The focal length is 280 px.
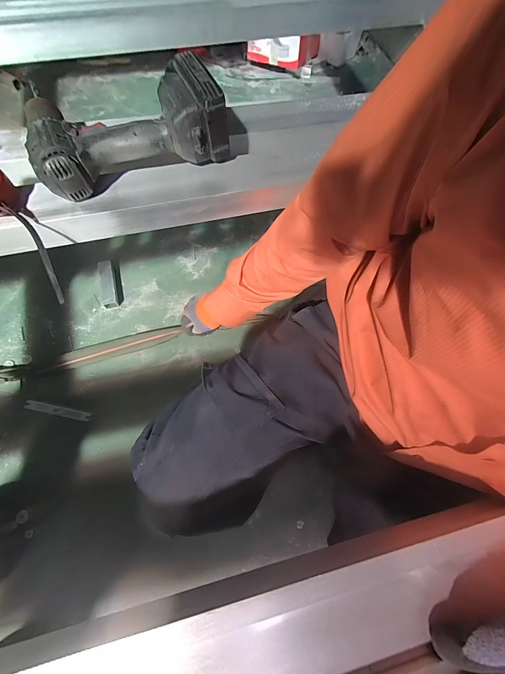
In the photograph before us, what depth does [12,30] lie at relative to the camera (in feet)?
1.634

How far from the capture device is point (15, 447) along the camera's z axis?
76.3 cm

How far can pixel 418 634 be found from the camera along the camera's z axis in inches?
8.62

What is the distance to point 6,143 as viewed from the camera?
381mm

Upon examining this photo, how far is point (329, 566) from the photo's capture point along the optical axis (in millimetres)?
225

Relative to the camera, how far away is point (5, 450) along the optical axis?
0.762 metres

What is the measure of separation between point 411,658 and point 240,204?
0.475 metres

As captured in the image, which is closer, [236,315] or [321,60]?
[236,315]

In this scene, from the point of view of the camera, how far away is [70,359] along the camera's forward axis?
2.740ft

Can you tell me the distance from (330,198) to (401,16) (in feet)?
2.499

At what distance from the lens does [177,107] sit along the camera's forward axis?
0.312 metres

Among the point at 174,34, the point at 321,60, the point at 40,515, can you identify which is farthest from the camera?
the point at 321,60

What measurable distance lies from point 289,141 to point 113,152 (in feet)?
0.810

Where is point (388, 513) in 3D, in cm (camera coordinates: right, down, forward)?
(21.3, 27.7, 44.0)

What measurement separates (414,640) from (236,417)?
229mm

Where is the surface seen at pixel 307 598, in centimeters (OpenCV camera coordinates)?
(4.2, 19.8, 21.2)

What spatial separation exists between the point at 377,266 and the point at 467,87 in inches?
7.86

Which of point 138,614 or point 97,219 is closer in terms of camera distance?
point 138,614

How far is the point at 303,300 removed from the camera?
1.473 ft

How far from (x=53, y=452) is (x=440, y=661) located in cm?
87.0

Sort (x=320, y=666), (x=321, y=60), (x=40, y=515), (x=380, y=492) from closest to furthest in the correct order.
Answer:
(x=320, y=666)
(x=380, y=492)
(x=40, y=515)
(x=321, y=60)

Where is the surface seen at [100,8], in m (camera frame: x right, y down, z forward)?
(-0.290, -0.626, 0.533)

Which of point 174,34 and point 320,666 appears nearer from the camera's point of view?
point 320,666
